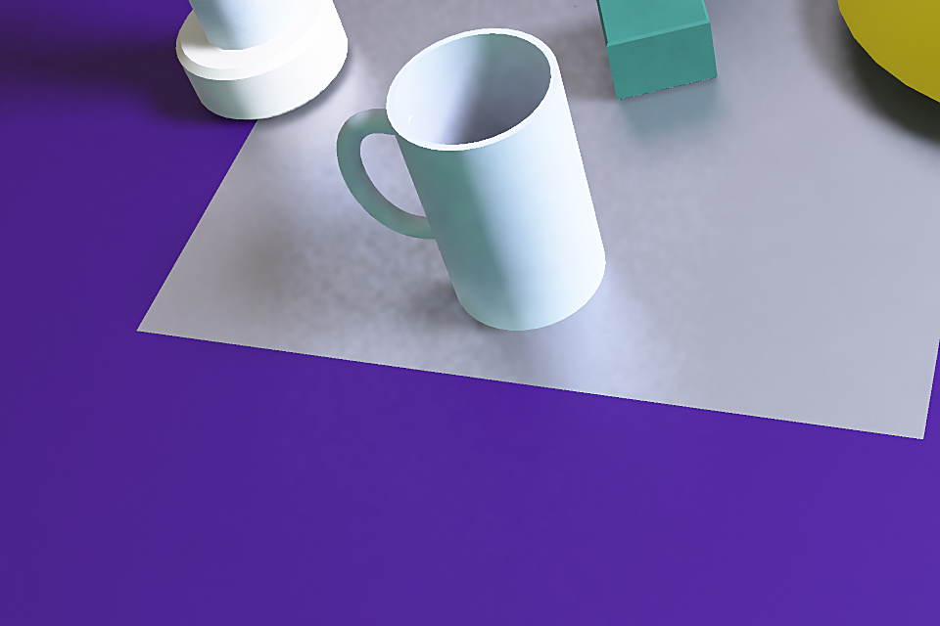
Input: From the camera's point of view, is the block at (656, 44) or the mug at (493, 188) farther away? Answer in JSON.
Output: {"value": "block"}
Input: How far away from the viewer does the surface at (618, 447) sit, in centimeters? Answer in JSON.
Output: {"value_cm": 52.8}
Input: does the surface at (360, 37) sit closer to the lens than the surface at (570, 259) does
Answer in JSON.
Output: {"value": false}
Input: Please tell me the depth of the surface at (594, 156) as seen from the camera. Measure in centimeters. Answer in JSON.
Output: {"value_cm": 63.1}
Input: From the camera's point of view, is the surface at (884, 23) more than 120 centimetres away? Answer in JSON.
Output: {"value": false}
Input: If you measured straight from the surface at (594, 156) to the surface at (381, 32) with a ruler, what would you get, in centimeters? Answer in JSON.
Output: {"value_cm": 16.2}
Input: What is the depth value of the surface at (141, 324), in centimeters? Answer in JSON.
Output: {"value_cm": 63.2}
Input: Quick one: depth of the surface at (381, 32), in centimeters? Answer in JSON.
Output: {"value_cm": 72.7}
